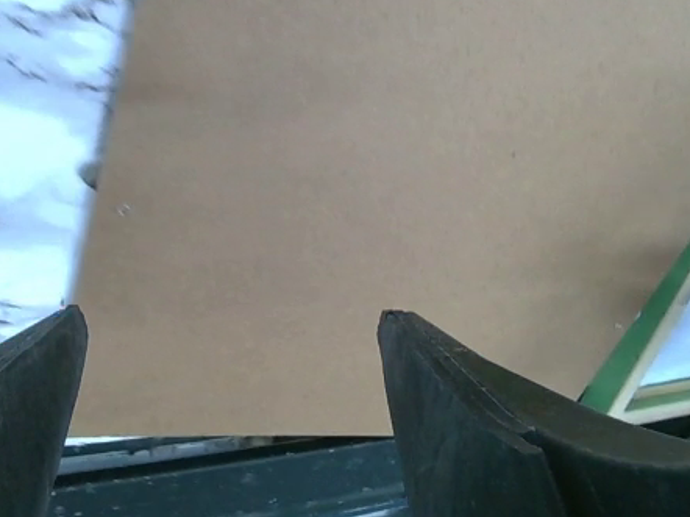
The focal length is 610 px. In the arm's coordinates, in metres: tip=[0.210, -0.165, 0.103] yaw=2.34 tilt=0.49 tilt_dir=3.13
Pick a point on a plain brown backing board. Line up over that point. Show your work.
Plain brown backing board: pixel (455, 97)
Where the gripper would land: (157, 181)
Offset right in the image: about 0.123 m
Offset up in the image: about 0.019 m
Image right, in the arm's axes = (cos(yaw), sin(yaw)) = (cos(2.34), sin(2.34)) = (-0.696, 0.718)
Image up, in the arm's axes = (-sin(yaw), cos(yaw)) = (-0.718, -0.696)
Move = offset right * image right + offset up * image up = 0.123 * (-0.696, 0.718) + 0.019 * (-0.718, -0.696) = (-0.099, 0.075) m
Goal = tip + move = (0.210, -0.165) + (-0.099, 0.075) = (0.111, -0.090) m
Distance to move = sqrt((-0.099)^2 + 0.075^2) = 0.124 m
Lined up already (within 0.02 m)? 0.124 >= 0.02, so no
